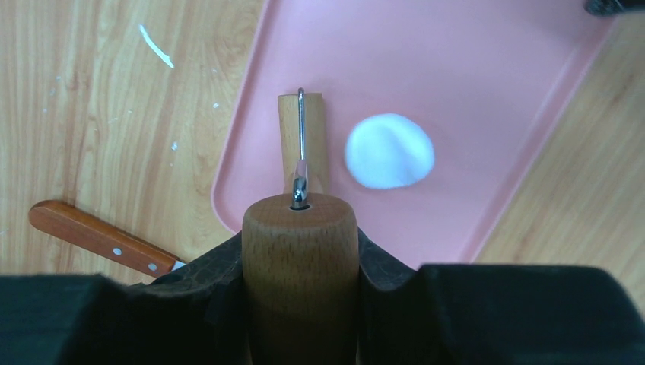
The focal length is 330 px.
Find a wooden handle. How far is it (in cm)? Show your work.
Pixel: (99, 238)
Edge pixels: (99, 254), (111, 225)
Span in the image = sqrt((111 - 99)**2 + (254 - 225)**2) = 31 px
Real span ~ 2.6 cm
Depth = focal length * real span / span in the image = 330 * 2.6 / 31 = 27.7 cm
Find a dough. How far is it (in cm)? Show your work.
Pixel: (389, 150)
Edge pixels: (345, 151), (433, 151)
Span in the image = 433 - 345 = 88 px
Real span ~ 6.5 cm
Depth = focal length * real span / span in the image = 330 * 6.5 / 88 = 24.4 cm
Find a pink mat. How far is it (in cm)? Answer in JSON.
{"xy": [487, 68], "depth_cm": 23.4}
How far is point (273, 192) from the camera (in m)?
0.264
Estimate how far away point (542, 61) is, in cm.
23.2
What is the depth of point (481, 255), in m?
0.285
